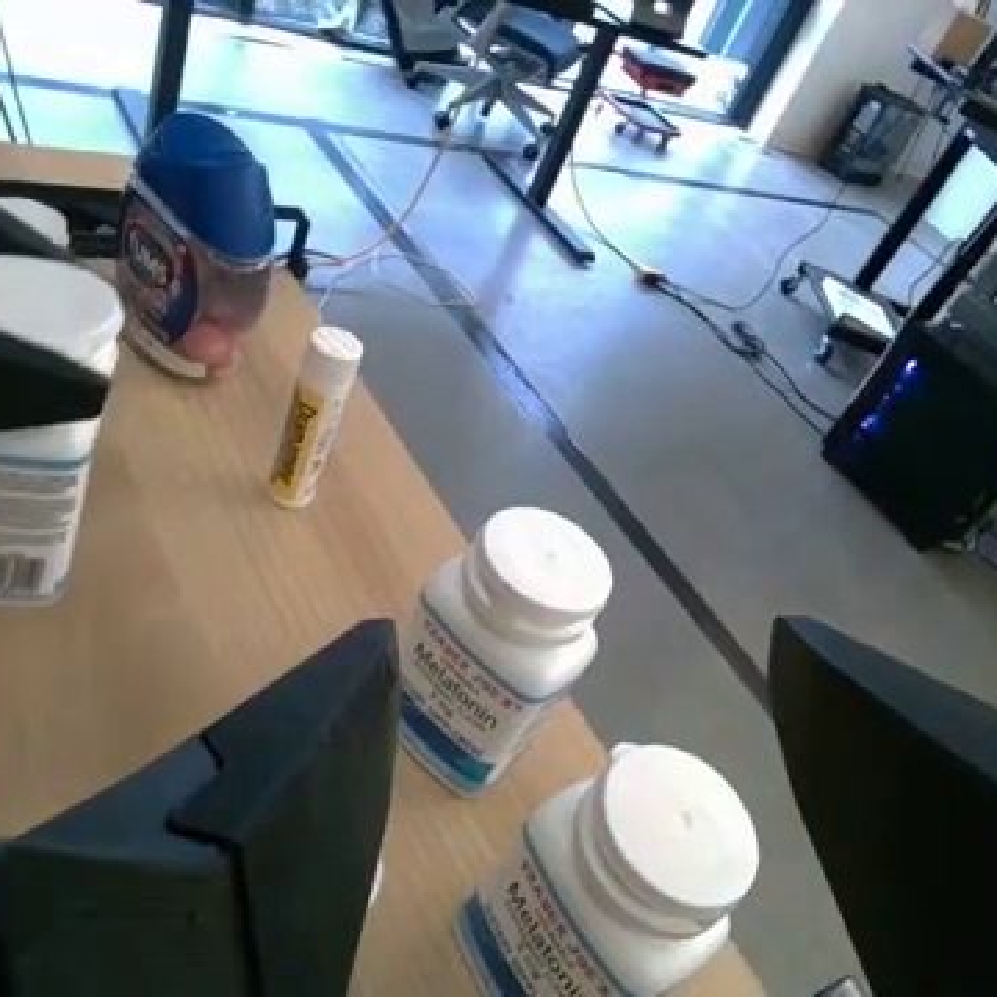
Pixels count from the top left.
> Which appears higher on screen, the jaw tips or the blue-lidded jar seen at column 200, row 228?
The blue-lidded jar seen at column 200, row 228
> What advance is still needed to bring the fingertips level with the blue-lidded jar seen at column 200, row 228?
9.6 in
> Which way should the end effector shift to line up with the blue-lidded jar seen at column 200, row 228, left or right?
Left
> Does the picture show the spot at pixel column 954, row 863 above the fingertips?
No
